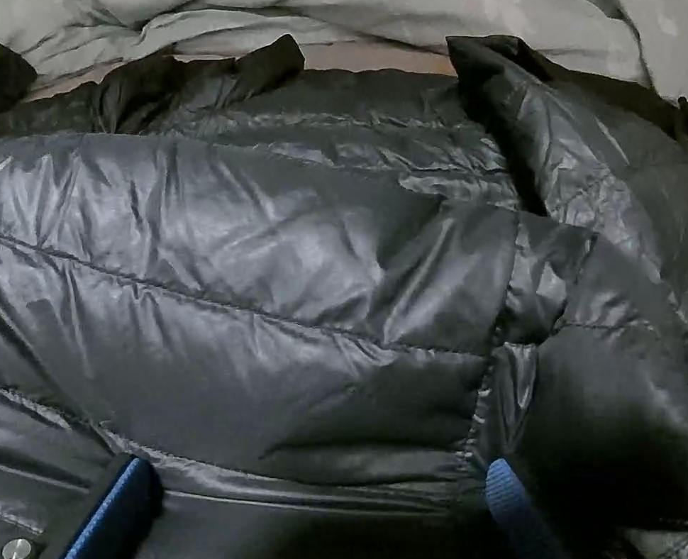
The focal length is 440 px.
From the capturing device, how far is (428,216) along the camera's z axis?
0.337 ft

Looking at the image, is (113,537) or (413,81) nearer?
(113,537)

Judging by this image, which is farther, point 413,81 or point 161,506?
point 413,81

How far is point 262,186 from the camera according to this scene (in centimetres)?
10.3

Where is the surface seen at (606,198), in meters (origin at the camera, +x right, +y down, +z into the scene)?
(0.085, -0.029, 0.122)

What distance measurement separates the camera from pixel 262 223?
0.098 meters

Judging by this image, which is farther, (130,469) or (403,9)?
(403,9)

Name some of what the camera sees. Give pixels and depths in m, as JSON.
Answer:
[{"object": "jacket", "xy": [215, 286], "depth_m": 0.097}]

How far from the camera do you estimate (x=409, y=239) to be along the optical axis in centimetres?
9.9

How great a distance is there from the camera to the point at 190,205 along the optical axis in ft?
0.329

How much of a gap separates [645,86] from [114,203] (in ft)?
1.759

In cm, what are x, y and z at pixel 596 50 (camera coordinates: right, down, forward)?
(27.1, -25.6, 36.5)

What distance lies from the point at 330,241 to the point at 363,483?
0.194ft

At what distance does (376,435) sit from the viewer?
0.323ft

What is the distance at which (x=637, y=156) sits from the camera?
5.36 inches

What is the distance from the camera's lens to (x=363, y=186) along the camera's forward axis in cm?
10.5

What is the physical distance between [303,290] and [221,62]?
241 millimetres

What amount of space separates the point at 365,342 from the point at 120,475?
6.6 cm
